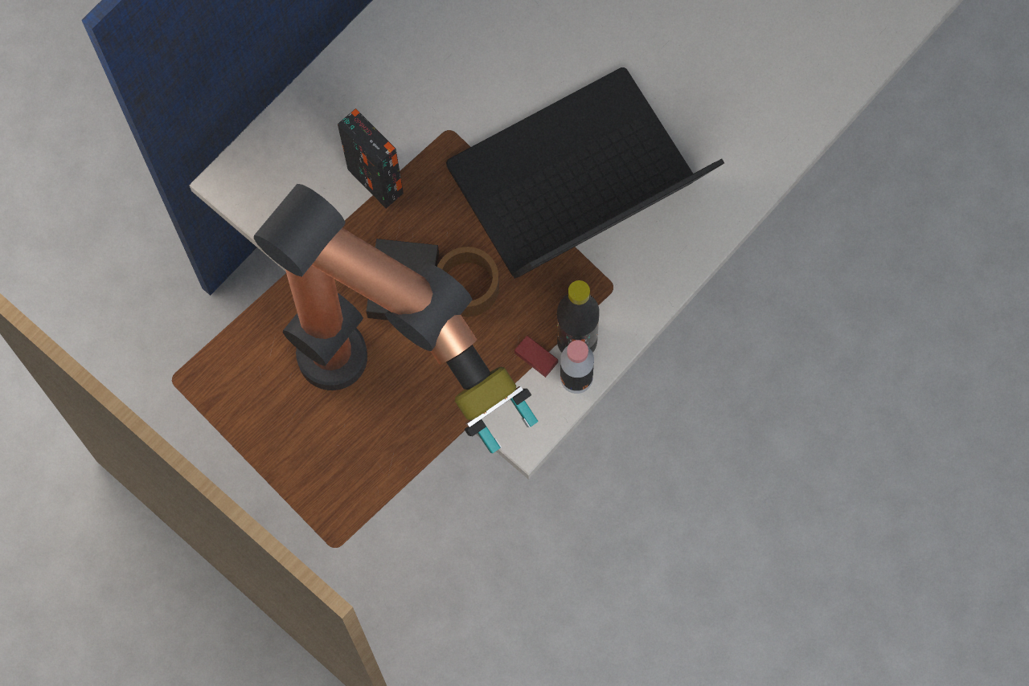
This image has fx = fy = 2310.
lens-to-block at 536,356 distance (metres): 3.39
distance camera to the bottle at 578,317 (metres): 3.25
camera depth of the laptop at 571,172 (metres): 3.48
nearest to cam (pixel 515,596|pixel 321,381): pixel 321,381
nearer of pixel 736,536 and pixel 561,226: pixel 561,226
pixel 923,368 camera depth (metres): 4.07
